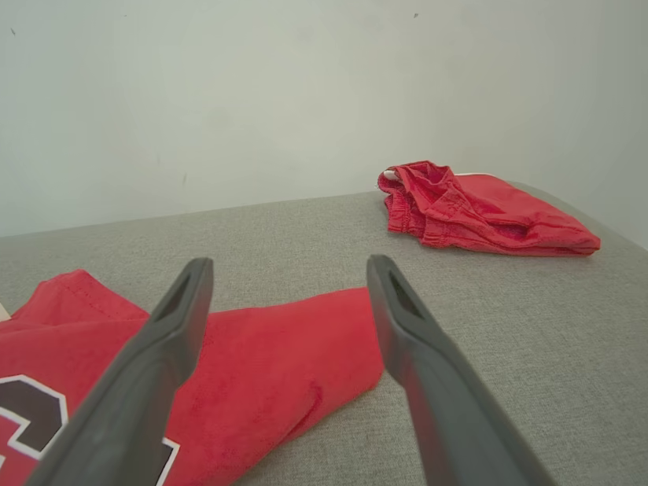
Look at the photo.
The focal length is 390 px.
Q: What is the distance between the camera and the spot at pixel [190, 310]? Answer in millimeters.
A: 90 mm.
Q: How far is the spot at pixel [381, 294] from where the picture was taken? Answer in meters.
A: 0.099 m.
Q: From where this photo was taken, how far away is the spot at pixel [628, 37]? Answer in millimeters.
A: 607 mm.
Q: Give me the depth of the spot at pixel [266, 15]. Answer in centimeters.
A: 54.5 cm.
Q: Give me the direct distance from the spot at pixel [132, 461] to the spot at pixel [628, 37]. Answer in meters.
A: 0.823 m.
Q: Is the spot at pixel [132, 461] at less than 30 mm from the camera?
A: No.
